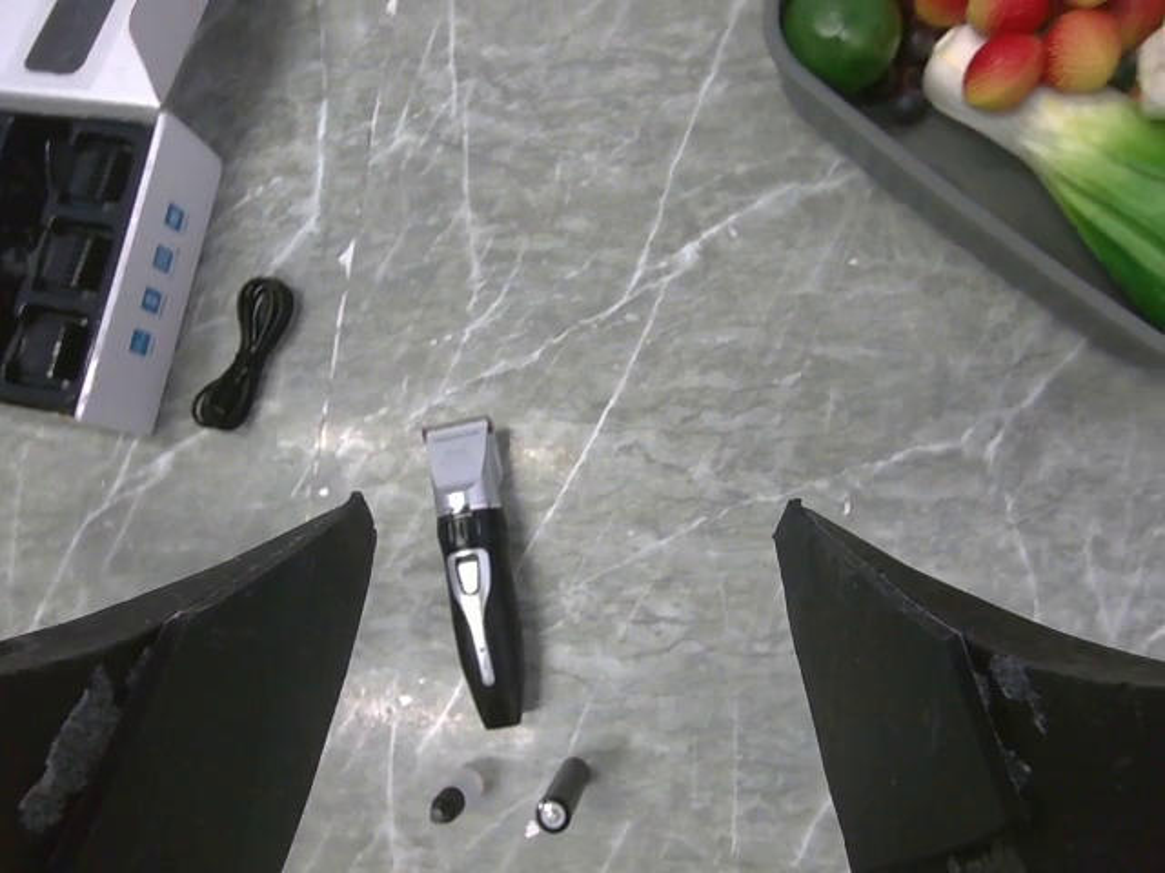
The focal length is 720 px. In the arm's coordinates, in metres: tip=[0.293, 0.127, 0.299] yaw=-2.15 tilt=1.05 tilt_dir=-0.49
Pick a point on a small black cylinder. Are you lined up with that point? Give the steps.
Small black cylinder: pixel (556, 808)
Spot straight below the gripper: (666, 545)
Gap right in the image ~ -0.052 m
Gap up in the image ~ -0.131 m
Image right, in the arm's axes = (cos(yaw), sin(yaw)) = (cos(-2.15), sin(-2.15)) = (-0.547, -0.837)
Image up, in the arm's axes = (-sin(yaw), cos(yaw)) = (0.837, -0.547)
Move = gap right * image right + gap up * image up = -0.052 * (-0.547, -0.837) + (-0.131) * (0.837, -0.547) = (-0.081, 0.115) m
New position = tip + move = (0.293, 0.127) + (-0.081, 0.115) = (0.212, 0.242) m
Distance to move = sqrt((-0.081)**2 + 0.115**2) = 0.141 m
Lined up (within 0.02 m)? 0.141 >= 0.02, so no
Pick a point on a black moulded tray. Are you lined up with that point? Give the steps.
Black moulded tray: pixel (1033, 253)
Spot straight below the gripper: (666, 545)
Gap right in the image ~ 0.197 m
Gap up in the image ~ 0.150 m
Image right, in the arm's axes = (cos(yaw), sin(yaw)) = (cos(-2.15), sin(-2.15)) = (-0.547, -0.837)
Image up, in the arm's axes = (-sin(yaw), cos(yaw)) = (0.837, -0.547)
Move = gap right * image right + gap up * image up = 0.197 * (-0.547, -0.837) + 0.150 * (0.837, -0.547) = (0.018, -0.247) m
New position = tip + move = (0.293, 0.127) + (0.018, -0.247) = (0.311, -0.120) m
Distance to move = sqrt(0.018**2 + (-0.247)**2) = 0.248 m
Lined up (within 0.02 m)? 0.248 >= 0.02, so no
